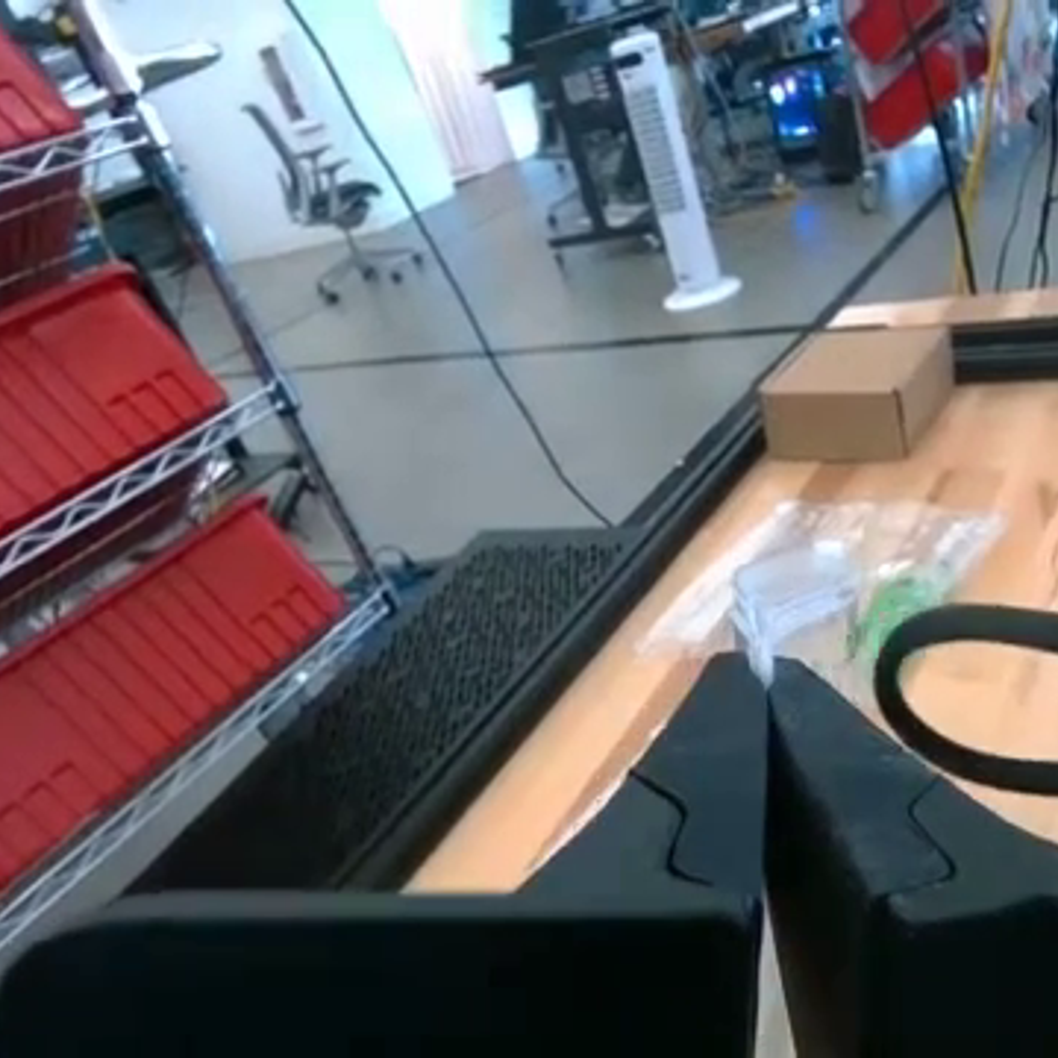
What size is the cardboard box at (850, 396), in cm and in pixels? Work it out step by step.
Physical size ~ 13.1 cm
Edges: (762, 401), (947, 391)
Size in pixels = sqrt((947 - 762)**2 + (401 - 391)**2) = 185 px
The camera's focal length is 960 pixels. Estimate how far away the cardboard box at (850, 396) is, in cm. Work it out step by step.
Depth = focal length * physical size / size in pixels = 960 * 13.1 / 185 = 68.0 cm
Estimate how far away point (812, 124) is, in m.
3.988
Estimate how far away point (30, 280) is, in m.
1.094
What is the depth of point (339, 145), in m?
5.021
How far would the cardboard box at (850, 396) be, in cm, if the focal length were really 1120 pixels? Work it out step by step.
Depth = focal length * physical size / size in pixels = 1120 * 13.1 / 185 = 79.3 cm
